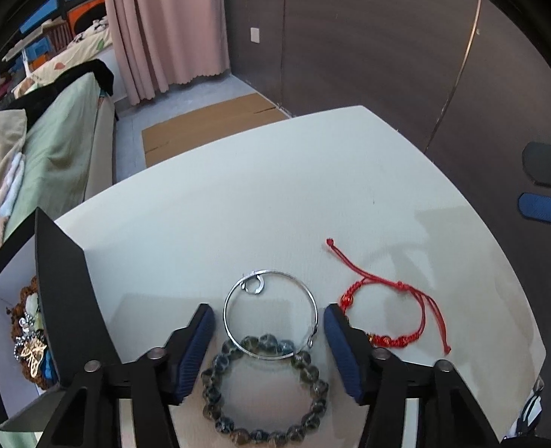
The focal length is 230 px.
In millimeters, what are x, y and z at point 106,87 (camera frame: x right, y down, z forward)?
(-835, -727, 784)

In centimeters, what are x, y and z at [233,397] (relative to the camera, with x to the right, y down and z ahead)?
(-2.1, 8.7, 9.2)

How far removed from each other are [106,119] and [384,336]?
1193 mm

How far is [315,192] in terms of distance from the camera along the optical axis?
0.167 m

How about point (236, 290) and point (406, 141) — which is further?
point (406, 141)

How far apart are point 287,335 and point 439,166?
23.19 inches

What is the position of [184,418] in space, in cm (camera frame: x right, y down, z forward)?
(-4.7, 10.0, 8.2)

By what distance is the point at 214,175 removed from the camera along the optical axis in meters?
0.176

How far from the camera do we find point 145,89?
1075 mm

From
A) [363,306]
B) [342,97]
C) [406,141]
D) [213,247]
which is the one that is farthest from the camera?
[342,97]

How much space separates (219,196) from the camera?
164mm

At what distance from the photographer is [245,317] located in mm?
117

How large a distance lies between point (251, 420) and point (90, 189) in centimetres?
59.2

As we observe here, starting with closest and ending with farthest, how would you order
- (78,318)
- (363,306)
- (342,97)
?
(78,318) < (363,306) < (342,97)

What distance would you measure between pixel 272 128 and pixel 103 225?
0.572 feet

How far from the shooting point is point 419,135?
1.616 ft

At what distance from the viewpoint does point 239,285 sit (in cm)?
12.7

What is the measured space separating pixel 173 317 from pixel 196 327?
0.121 ft

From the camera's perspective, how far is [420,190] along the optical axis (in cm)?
17.1

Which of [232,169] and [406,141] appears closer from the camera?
[232,169]

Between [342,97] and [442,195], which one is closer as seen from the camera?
[442,195]

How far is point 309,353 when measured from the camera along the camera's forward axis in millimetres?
106

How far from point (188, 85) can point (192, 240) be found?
63.61 inches
